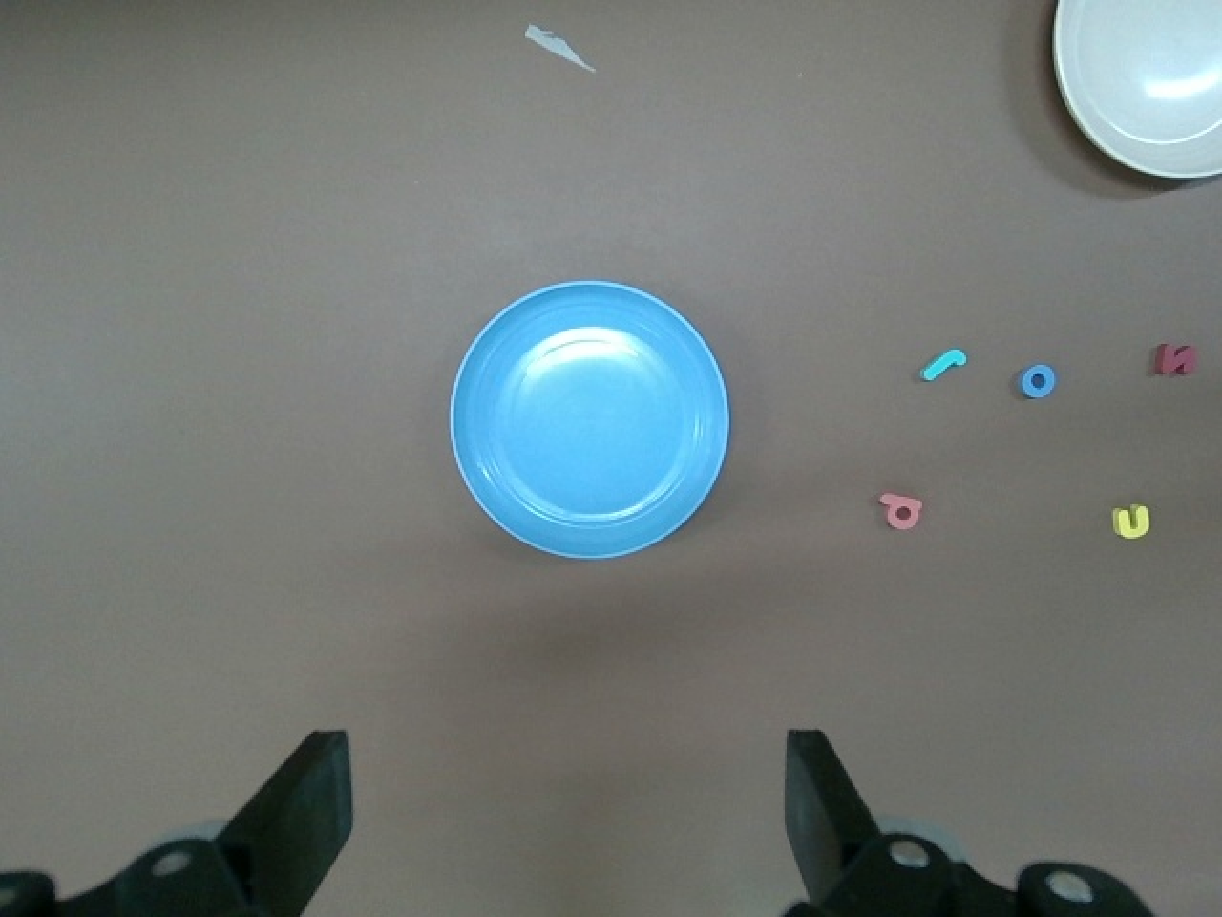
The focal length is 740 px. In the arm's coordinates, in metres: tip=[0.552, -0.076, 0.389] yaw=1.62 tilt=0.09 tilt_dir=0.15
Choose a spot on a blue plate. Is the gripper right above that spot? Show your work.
Blue plate: at (587, 409)
Spot straight below the gripper: (598, 459)
Gap right in the image ≈ -0.007 m
Gap up in the image ≈ 0.037 m
Image right, in the arm's axes = (cos(yaw), sin(yaw)) = (cos(1.62), sin(1.62)) = (-0.049, 0.999)
Image up, in the arm's axes = (-sin(yaw), cos(yaw)) = (-0.999, -0.049)
Move = gap right × image right + gap up × image up = -0.007 × (-0.049, 0.999) + 0.037 × (-0.999, -0.049) = (-0.037, -0.009) m
Goal = tip + move = (0.552, -0.076) + (-0.037, -0.009) = (0.515, -0.085) m
Distance to move = √((-0.037)² + (-0.009)²) = 0.038 m
Lined up (within 0.02 m)? 0.038 ≥ 0.02, so no
